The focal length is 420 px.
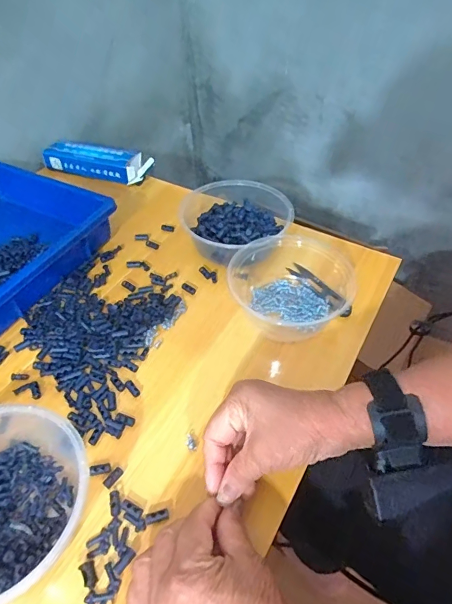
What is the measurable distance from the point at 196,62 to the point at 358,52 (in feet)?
1.200

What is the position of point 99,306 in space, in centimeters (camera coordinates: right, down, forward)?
(-15.1, 0.5, 49.8)

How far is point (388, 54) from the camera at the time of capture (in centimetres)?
73.7

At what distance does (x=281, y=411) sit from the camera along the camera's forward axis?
313mm

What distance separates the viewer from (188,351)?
1.516 feet

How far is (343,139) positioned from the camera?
0.898 meters

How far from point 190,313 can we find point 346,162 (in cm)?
62.5

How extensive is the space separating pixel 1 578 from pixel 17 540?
28 mm

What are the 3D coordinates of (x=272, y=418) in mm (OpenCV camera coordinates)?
(35, 87, 312)

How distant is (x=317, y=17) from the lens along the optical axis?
2.447ft

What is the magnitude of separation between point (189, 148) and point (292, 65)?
0.336 metres

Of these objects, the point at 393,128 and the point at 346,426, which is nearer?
the point at 346,426

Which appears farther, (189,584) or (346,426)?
(346,426)

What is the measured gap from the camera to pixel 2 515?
0.334 metres

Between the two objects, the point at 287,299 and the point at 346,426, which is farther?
the point at 287,299

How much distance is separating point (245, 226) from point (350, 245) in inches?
5.99

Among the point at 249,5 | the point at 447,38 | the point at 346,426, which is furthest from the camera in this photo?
the point at 249,5

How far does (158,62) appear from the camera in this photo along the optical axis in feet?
2.931

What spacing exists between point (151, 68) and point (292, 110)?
1.028ft

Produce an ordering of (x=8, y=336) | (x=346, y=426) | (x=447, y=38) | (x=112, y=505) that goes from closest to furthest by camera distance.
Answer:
(x=346, y=426)
(x=112, y=505)
(x=8, y=336)
(x=447, y=38)

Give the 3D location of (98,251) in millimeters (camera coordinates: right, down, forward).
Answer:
(-172, -69, 565)

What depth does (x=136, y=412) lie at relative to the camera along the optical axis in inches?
16.05

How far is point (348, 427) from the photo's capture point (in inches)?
11.69
